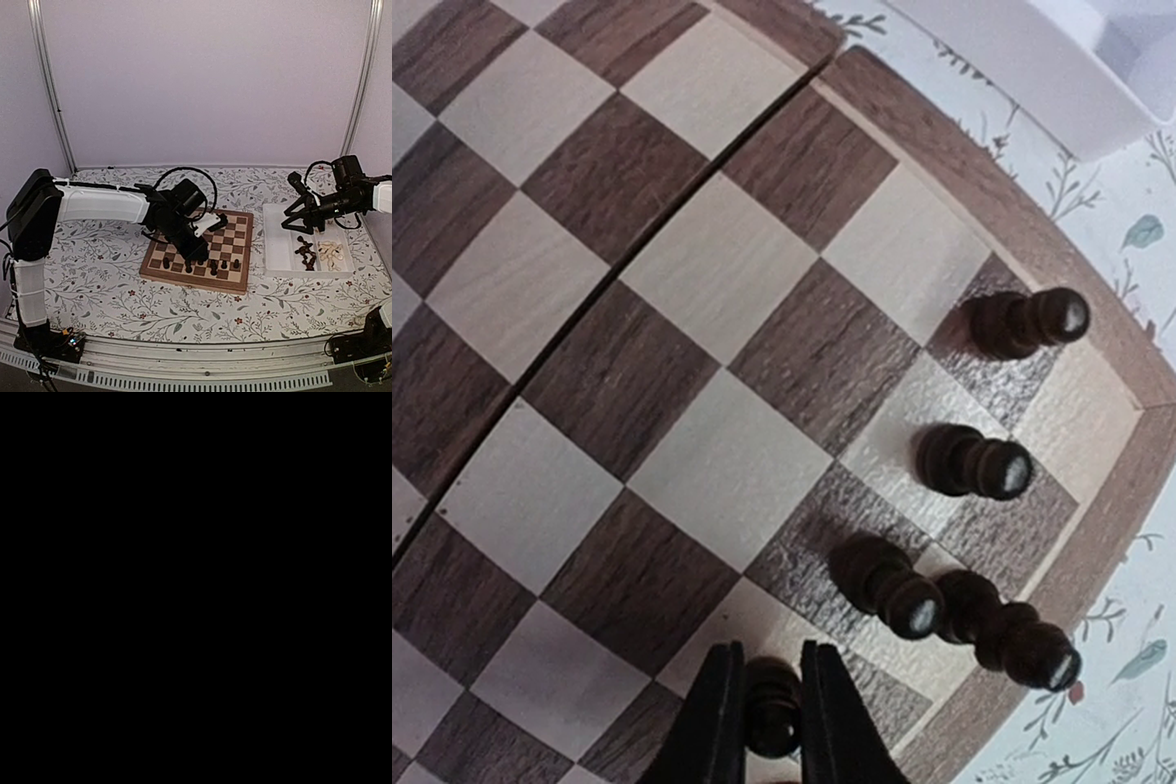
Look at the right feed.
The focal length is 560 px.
Tell me how far the end effector's fingertips are from the white tray @ column 1070, row 67.
~168 mm.

From the wrist cam's point of view, where is the board @ column 664, row 278 relative to the gripper's aim, horizontally and vertically?
22 mm left and 60 mm up.

The board @ column 664, row 278: still ahead of the fingertips after they advance 30 mm in the direction they face? (yes/no)
Yes.

